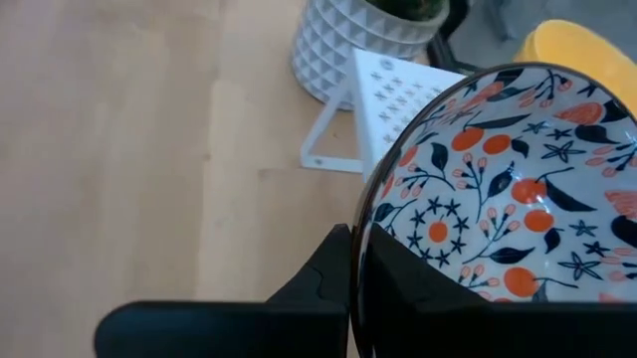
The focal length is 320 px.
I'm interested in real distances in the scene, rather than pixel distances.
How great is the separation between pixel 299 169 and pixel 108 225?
0.164 meters

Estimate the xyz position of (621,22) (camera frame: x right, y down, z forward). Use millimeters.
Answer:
(2970, -1573, 3179)

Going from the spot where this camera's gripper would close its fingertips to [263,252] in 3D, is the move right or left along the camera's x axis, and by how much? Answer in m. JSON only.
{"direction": "left", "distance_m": 0.059}

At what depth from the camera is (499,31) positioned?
8.102ft

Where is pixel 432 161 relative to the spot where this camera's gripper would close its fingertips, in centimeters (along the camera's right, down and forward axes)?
(3.4, -2.6, 2.1)

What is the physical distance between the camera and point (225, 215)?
0.893 ft

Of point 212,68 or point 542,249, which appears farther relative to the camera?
point 212,68

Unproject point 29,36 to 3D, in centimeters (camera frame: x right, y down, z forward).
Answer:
(-25.5, -12.7, 28.1)

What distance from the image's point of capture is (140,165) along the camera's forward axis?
265mm

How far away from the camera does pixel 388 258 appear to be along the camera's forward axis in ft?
0.257

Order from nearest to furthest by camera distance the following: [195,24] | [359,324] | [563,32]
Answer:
[359,324] → [563,32] → [195,24]

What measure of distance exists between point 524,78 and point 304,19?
261 millimetres

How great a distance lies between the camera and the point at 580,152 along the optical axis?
0.136 meters

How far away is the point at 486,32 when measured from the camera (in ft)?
7.831

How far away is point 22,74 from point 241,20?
217 mm

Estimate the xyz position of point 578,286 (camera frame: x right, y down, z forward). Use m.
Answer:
(0.114, 0.046, 0.141)

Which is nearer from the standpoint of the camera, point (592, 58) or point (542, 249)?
point (542, 249)

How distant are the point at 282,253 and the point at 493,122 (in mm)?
196

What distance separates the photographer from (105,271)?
0.224 meters

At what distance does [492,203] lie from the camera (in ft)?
0.473

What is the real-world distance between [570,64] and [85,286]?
376mm

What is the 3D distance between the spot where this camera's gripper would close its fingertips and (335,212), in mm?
202

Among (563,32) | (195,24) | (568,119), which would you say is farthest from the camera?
(195,24)

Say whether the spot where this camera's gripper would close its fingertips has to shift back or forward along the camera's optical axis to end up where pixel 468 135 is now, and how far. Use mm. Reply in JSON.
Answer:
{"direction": "forward", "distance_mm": 22}

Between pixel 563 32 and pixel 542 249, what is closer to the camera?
pixel 542 249

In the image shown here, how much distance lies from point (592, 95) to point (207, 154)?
10.47 inches

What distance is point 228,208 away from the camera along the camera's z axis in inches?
10.85
